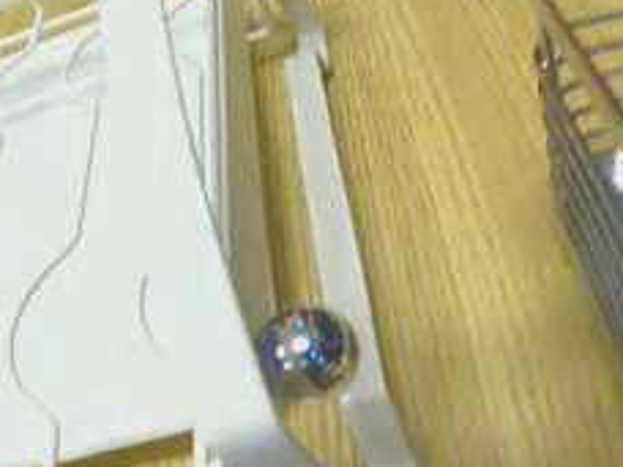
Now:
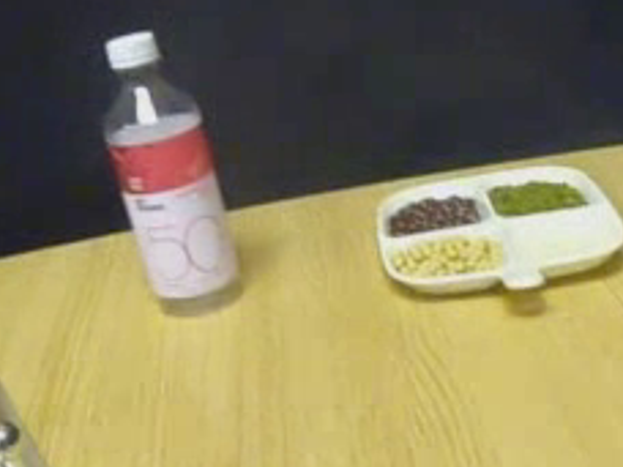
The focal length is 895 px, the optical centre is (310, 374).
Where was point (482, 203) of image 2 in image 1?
out of view
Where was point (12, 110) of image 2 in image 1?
out of view
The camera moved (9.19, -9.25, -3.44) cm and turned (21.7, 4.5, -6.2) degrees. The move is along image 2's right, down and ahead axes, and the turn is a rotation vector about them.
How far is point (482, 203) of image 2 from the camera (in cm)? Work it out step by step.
In image 1: out of view, so can't triangulate
Depth by eye ~ 59.0 cm
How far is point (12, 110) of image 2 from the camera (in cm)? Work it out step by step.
In image 1: out of view, so can't triangulate
Depth by eye ~ 69.8 cm
